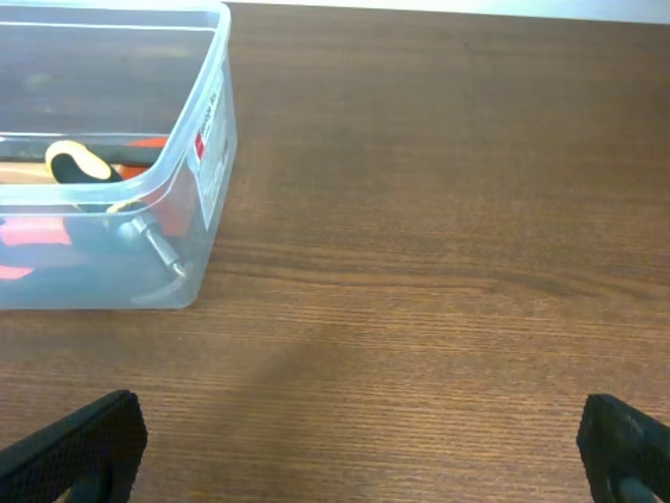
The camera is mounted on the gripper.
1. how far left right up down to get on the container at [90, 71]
18.9 centimeters to the left and 5.4 centimeters up in the end effector's frame.
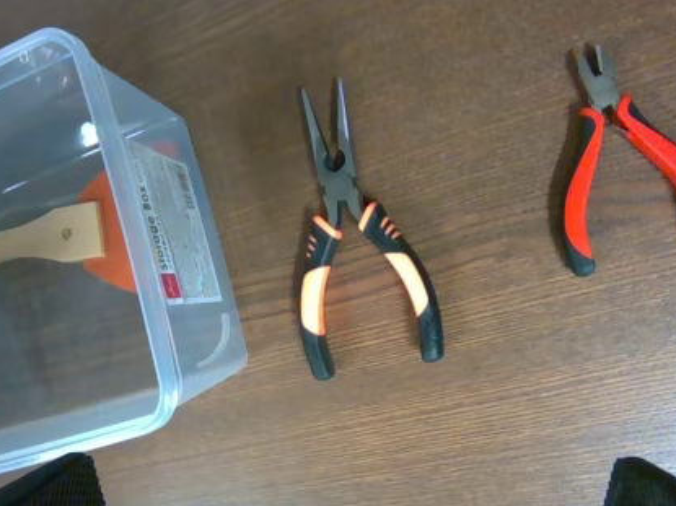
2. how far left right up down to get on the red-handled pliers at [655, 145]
14.4 centimeters to the right and 3.0 centimeters up in the end effector's frame.
